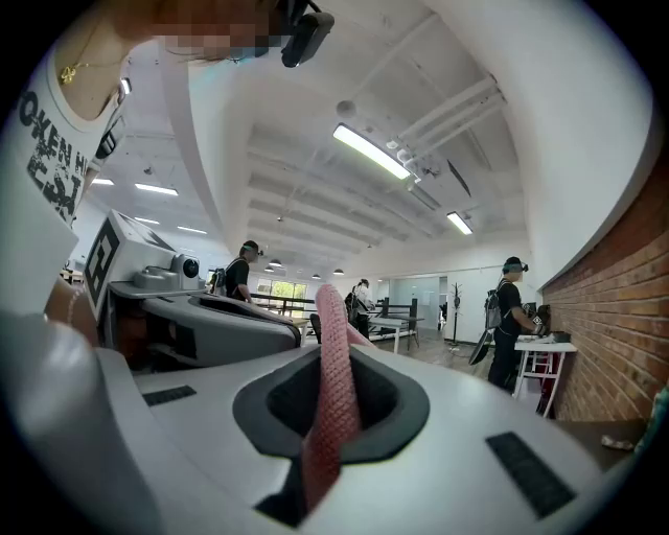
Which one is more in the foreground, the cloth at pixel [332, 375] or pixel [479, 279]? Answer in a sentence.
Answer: Of the cloth at pixel [332, 375] and pixel [479, 279], the lower depth value goes to the cloth at pixel [332, 375].
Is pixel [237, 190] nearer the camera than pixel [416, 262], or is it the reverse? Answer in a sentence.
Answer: Between pixel [237, 190] and pixel [416, 262], the one that comes first in depth is pixel [237, 190].
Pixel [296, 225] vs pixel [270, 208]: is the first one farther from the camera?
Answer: yep
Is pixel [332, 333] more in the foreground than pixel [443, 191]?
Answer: yep
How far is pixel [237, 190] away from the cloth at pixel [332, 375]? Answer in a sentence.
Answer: Measured point to point, pixel [237, 190] and the cloth at pixel [332, 375] are 369 cm apart.
